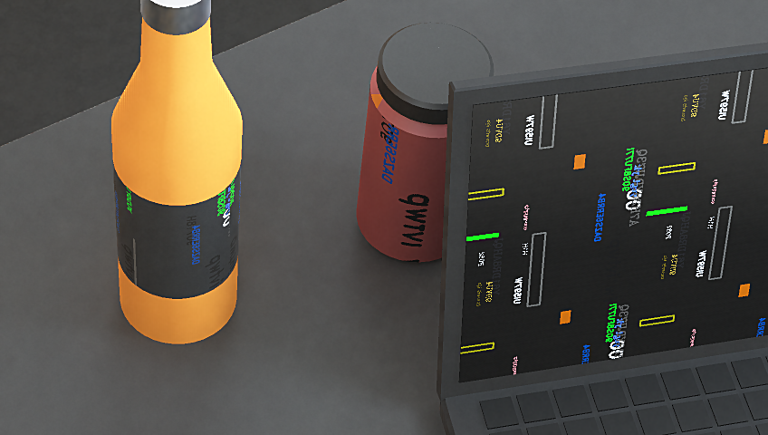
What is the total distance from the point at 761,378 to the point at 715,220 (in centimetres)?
9.9

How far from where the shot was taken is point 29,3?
2.053 meters

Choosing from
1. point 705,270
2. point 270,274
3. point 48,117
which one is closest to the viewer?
point 705,270

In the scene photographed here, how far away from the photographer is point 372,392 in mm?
983

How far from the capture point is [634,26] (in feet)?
3.776

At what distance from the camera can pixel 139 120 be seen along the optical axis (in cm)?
87.3

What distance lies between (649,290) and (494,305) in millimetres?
80

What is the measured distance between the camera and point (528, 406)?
970mm

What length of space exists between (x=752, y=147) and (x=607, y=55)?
0.228 m

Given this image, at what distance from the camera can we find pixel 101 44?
202.6cm

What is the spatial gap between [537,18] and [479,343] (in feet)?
0.878

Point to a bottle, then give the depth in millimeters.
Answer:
[177,179], 886 millimeters

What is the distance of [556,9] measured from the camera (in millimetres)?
1154

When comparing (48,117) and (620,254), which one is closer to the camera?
(620,254)

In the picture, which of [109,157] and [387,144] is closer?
[387,144]

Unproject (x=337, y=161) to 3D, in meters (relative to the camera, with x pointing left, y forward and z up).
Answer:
(0.026, 1.072, 0.030)

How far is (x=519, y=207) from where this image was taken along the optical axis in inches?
35.73

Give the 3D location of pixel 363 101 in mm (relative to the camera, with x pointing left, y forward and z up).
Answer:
(11, 1099, 65)
